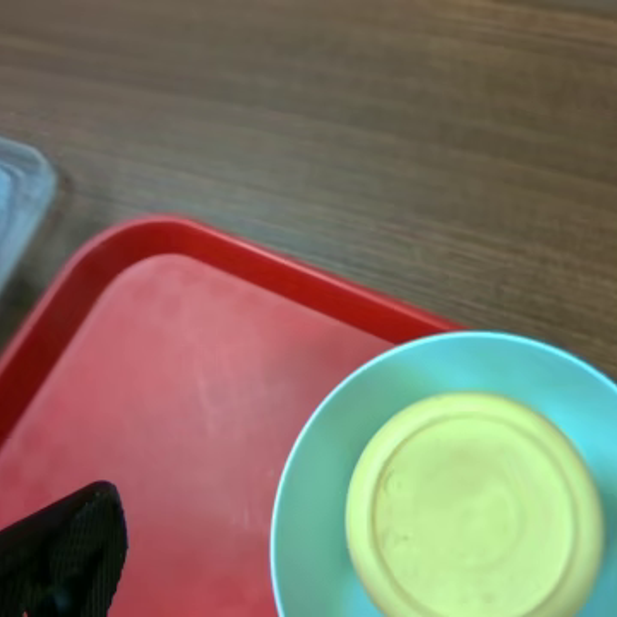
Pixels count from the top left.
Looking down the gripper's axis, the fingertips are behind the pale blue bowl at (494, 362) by 8.1 cm.
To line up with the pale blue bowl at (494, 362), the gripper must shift right.
